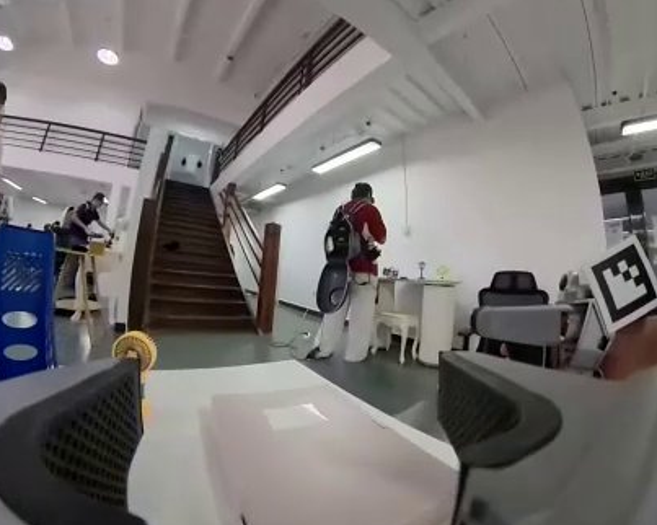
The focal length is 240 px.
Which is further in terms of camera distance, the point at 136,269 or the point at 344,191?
the point at 344,191

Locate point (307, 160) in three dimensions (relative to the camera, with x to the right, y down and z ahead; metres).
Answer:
(-0.335, -1.726, 3.920)

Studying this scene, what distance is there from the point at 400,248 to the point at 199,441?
2.925 m

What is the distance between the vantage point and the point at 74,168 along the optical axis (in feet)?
12.320

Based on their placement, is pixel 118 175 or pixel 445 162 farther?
pixel 118 175

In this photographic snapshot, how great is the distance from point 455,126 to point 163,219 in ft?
15.586

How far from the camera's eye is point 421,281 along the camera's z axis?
2.235m

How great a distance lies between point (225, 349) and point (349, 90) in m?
2.610

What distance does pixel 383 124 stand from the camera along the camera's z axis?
2.802 m

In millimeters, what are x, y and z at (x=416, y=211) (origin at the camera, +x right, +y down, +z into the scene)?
(1060, -596, 2853)

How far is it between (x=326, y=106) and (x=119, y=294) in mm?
2726

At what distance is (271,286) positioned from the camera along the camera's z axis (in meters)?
2.823

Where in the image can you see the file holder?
(20, 300)

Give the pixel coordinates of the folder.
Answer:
(318, 485)

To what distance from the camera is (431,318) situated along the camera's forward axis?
7.157ft

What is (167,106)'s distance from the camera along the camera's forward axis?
526.4cm

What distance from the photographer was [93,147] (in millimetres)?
4087

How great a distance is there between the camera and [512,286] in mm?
1676

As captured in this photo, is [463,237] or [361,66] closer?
[361,66]
